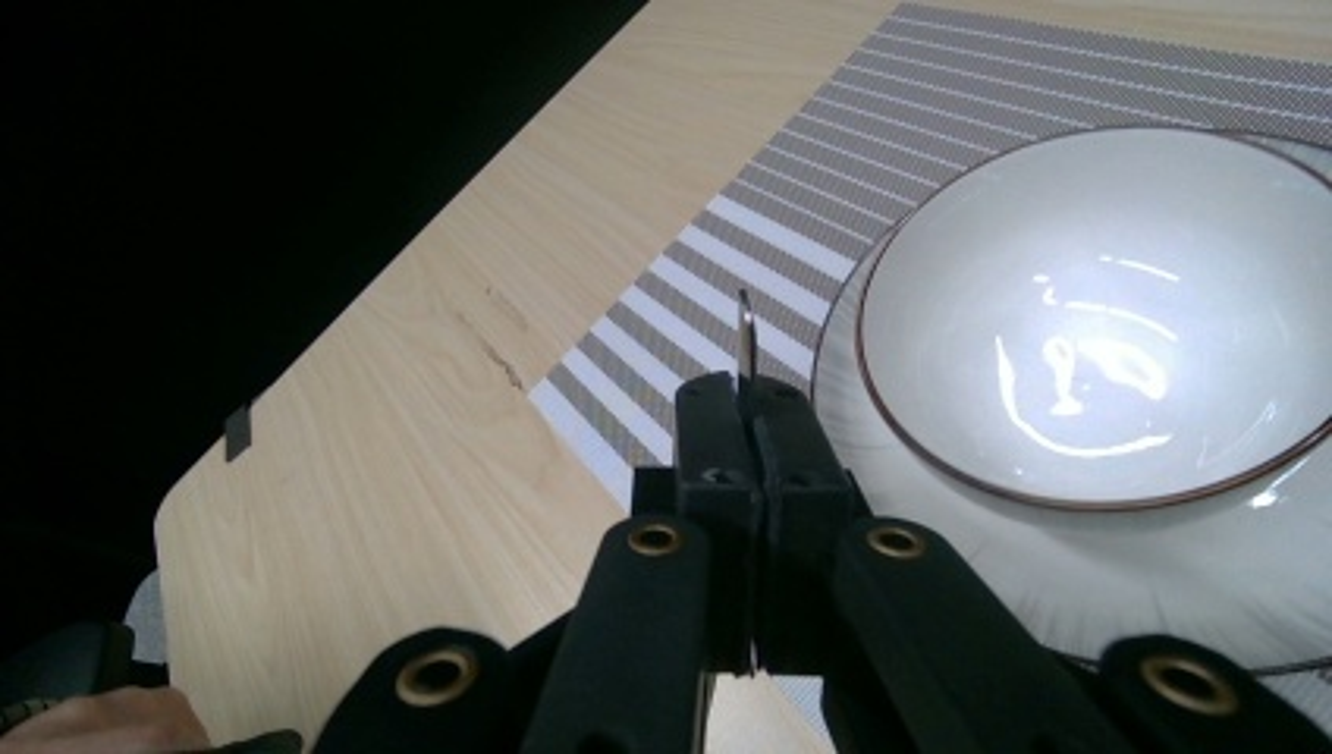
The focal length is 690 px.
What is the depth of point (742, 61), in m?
0.419
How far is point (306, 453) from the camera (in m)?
0.432
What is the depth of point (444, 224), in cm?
49.0
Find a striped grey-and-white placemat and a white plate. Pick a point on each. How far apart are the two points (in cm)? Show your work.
Striped grey-and-white placemat: at (959, 86), depth ≈ 32.7 cm
White plate: at (1204, 570), depth ≈ 18.7 cm
Gap in the image plane ≈ 19.3 cm
Depth gap = 32.7 - 18.7 = 14.0 cm
Total distance = sqrt(gap in the image plane^2 + depth gap^2) = sqrt(19.3^2 + 14.0^2) = 23.8 cm
